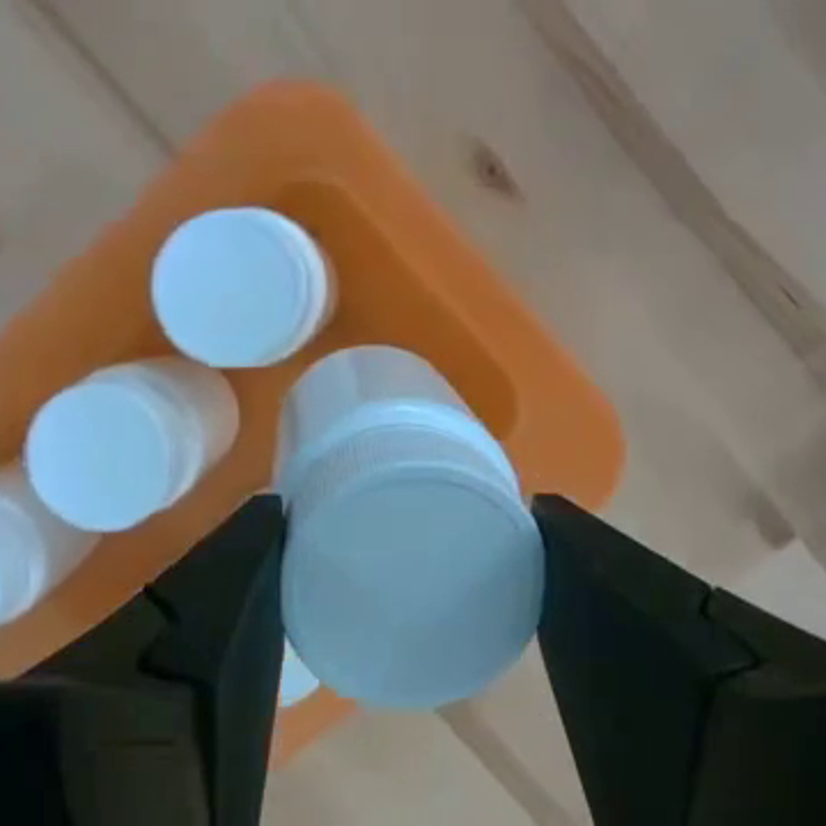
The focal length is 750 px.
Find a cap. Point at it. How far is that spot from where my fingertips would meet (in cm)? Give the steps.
Where the fingertips would meet: at (423, 538), depth ~ 10.9 cm
Cap: at (242, 278), depth ~ 16.7 cm
Forward = object depth - fingertip depth = 16.7 - 10.9 = 5.8 cm
Right of the fingertips ~ -3.5 cm
Down from the fingertips ~ -4.8 cm
Total distance = sqrt(forward**2 + right**2 + down**2) = sqrt(5.8**2 + (-3.5)**2 + (-4.8)**2) = 8.3 cm
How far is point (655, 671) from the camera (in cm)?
6.9
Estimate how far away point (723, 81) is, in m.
0.22
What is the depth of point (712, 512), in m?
0.24
